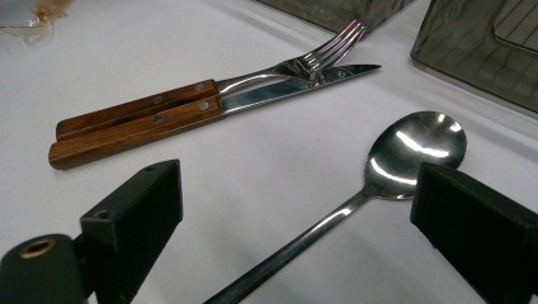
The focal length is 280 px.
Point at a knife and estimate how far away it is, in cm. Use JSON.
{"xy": [78, 148], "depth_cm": 14.9}
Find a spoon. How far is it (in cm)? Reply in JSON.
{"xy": [424, 137], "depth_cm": 12.7}
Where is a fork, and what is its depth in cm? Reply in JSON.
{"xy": [300, 67], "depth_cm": 18.4}
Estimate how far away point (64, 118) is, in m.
0.180
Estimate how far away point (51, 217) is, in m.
0.137
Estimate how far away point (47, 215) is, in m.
0.138
